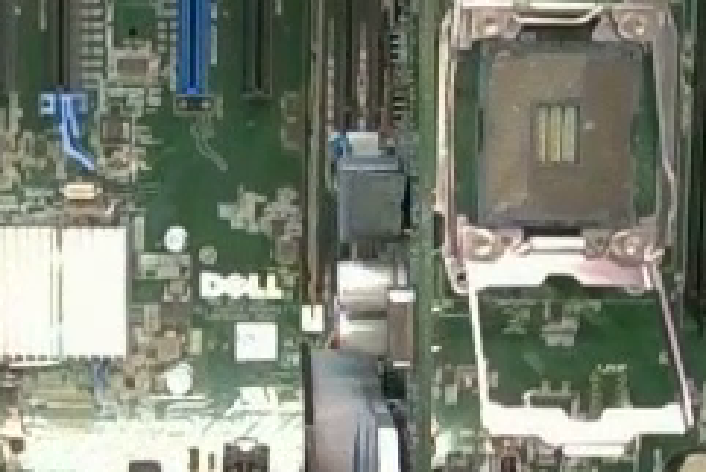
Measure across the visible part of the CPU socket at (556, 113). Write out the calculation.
Actual size ≈ 8.7 cm
Endpoints: (554, 275), (558, 0)
Size in pixels = sqrt((558 - 554)^2 + (275 - 0)^2) = 275 px
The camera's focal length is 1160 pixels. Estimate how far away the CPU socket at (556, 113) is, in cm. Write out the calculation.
Depth = focal length * actual size / size in pixels = 1160 * 8.7 / 275 = 36.7 cm
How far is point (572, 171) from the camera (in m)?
0.369
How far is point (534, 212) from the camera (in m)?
0.369
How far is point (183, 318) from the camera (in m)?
0.371
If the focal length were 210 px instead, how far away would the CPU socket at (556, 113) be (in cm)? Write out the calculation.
Depth = focal length * actual size / size in pixels = 210 * 8.7 / 275 = 6.6 cm
